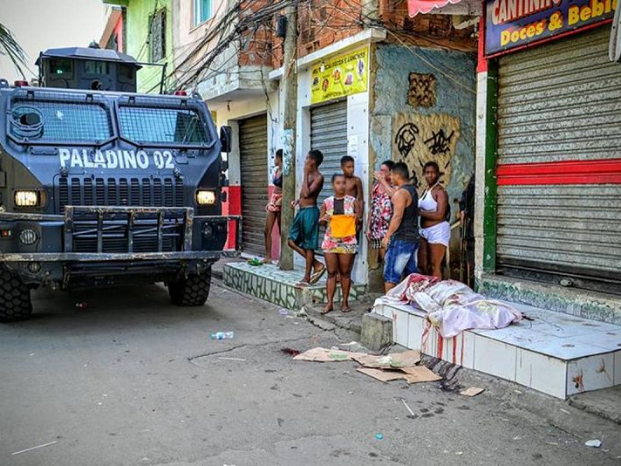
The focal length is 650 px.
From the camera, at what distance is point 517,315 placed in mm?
5415

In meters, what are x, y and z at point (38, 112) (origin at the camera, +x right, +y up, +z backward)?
(-2.96, 1.32, -7.09)

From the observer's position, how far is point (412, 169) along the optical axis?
28.0 ft

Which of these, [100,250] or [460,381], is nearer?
[460,381]

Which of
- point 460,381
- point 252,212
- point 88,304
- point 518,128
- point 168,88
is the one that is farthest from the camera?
point 168,88

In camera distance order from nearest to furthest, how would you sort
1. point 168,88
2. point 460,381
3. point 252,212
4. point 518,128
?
point 460,381 → point 518,128 → point 252,212 → point 168,88

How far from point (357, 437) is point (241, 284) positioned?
579cm

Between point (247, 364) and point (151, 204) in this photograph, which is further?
point (151, 204)

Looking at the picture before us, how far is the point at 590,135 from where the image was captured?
5706 millimetres

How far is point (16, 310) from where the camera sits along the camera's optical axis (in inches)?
277

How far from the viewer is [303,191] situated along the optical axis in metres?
8.34

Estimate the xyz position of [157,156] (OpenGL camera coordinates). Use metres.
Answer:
(-1.70, 0.85, -7.24)

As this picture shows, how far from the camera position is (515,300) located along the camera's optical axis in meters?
6.37

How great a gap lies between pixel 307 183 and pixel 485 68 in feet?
8.61

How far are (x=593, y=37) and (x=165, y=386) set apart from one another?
15.1ft

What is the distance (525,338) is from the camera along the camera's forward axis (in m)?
4.90

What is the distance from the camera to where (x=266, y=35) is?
35.7ft

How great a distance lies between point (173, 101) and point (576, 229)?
478 centimetres

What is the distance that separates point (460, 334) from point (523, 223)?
1.75 m

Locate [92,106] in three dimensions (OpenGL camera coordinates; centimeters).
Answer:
(-249, 144, -744)

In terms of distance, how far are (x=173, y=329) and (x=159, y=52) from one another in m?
12.0

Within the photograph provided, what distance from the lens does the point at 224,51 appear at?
11.5 meters

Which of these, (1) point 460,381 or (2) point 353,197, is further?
(2) point 353,197
